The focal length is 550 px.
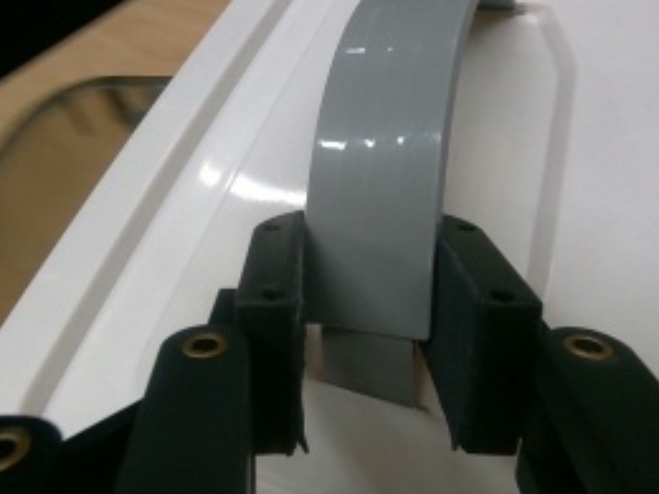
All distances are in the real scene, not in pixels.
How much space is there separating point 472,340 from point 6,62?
765mm

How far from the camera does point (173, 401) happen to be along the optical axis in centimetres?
6.2

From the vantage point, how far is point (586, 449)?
0.199ft

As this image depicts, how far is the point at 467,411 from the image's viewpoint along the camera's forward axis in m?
0.082

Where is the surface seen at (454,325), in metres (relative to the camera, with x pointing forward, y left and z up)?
(0.087, -0.020, -0.012)

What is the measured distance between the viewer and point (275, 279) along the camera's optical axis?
85mm

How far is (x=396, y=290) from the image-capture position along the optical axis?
0.109 m

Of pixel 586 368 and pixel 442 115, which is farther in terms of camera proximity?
pixel 442 115

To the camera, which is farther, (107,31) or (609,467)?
(107,31)

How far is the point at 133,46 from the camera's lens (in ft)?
1.686

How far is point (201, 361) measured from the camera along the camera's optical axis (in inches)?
2.74

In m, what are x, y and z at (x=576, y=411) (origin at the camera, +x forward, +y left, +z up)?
(0.064, -0.028, -0.019)

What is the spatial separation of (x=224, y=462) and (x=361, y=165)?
0.077 metres

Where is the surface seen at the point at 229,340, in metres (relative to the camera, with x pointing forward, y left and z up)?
(0.074, 0.014, -0.013)

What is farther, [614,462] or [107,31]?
[107,31]

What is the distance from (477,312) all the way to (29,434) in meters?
0.058

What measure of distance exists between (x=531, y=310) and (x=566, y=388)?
0.042 ft

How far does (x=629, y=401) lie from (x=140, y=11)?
1.976 ft

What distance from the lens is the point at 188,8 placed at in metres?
0.545

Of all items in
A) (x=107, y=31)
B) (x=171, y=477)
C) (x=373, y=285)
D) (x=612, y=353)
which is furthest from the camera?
(x=107, y=31)

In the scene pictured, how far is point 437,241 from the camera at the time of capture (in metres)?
0.104

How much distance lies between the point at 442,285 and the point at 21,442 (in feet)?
0.218

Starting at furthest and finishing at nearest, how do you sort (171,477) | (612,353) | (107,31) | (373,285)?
(107,31)
(373,285)
(612,353)
(171,477)
